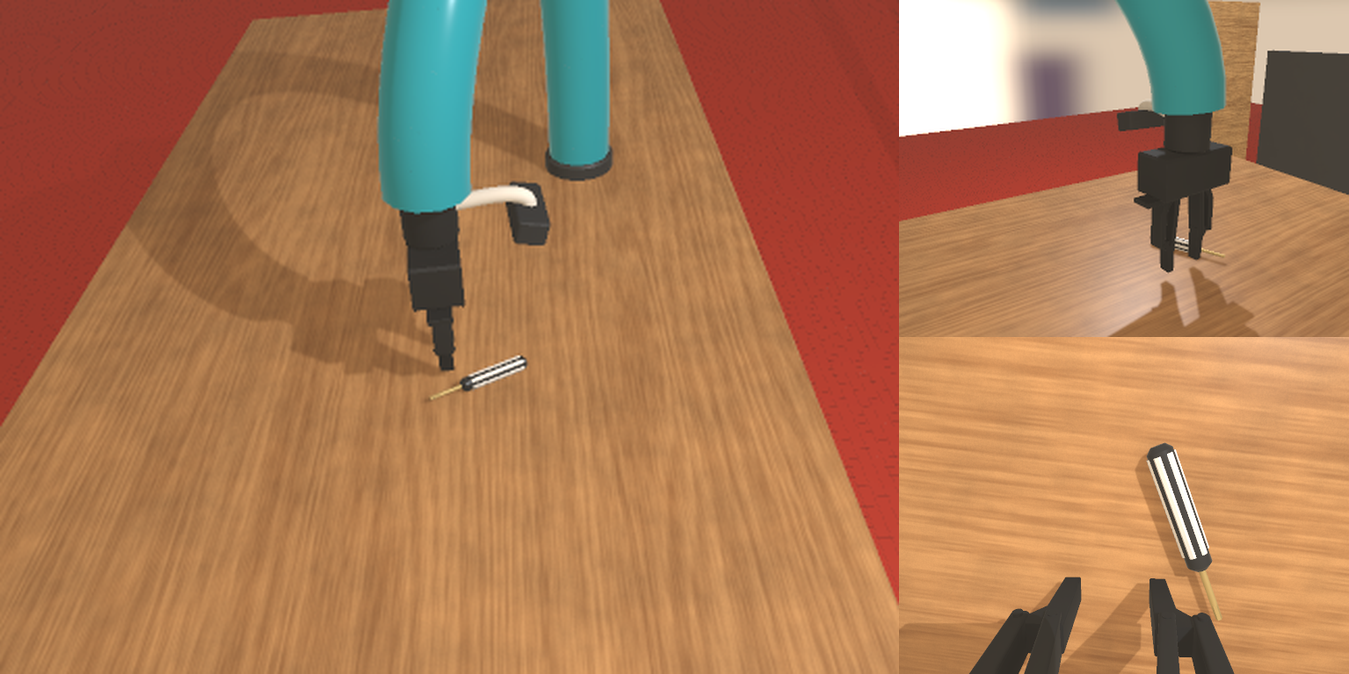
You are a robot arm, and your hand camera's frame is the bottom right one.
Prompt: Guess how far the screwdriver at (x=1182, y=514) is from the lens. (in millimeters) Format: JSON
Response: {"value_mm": 150}

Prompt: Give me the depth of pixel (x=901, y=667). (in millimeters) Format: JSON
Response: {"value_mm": 200}

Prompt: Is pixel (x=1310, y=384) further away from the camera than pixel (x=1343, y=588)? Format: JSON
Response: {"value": false}

